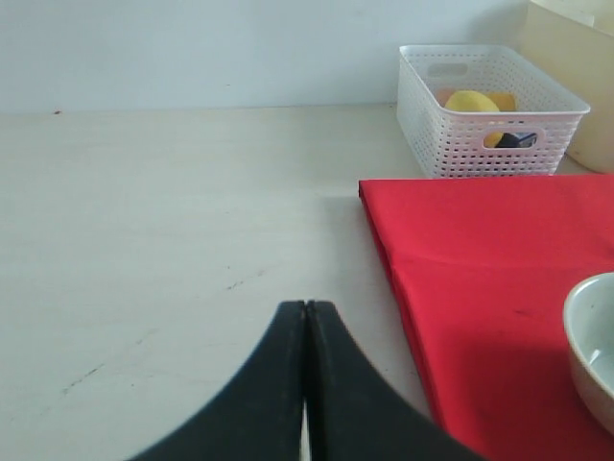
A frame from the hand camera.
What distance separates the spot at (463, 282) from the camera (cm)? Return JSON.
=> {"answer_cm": 35.8}
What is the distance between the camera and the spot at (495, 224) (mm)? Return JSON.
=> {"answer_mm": 415}
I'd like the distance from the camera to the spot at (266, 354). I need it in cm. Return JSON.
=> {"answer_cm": 8.8}
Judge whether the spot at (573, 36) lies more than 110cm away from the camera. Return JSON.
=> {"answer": false}
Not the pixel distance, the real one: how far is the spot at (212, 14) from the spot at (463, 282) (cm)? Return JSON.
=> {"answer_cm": 44.8}
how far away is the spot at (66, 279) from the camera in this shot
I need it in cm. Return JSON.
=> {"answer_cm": 38.3}
